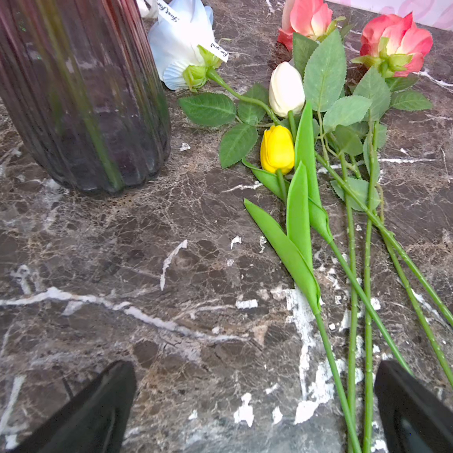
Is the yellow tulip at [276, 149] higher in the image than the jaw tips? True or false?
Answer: True.
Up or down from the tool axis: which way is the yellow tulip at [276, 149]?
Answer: Up.
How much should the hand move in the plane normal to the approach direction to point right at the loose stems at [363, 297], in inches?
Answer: Right by 3.8 in / down by 2.6 in.
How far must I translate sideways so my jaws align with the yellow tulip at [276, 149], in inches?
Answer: Right by 0.8 in.
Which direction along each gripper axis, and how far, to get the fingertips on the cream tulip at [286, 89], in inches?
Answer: Right by 1.3 in / up by 3.3 in / forward by 9.2 in.
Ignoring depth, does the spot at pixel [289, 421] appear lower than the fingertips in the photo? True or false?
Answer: True.
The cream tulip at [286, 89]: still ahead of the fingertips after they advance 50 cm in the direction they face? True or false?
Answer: False.
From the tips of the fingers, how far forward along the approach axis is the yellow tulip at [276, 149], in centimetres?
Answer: 18.7 cm.
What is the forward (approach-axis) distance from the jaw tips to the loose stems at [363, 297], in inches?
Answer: 4.5 in.
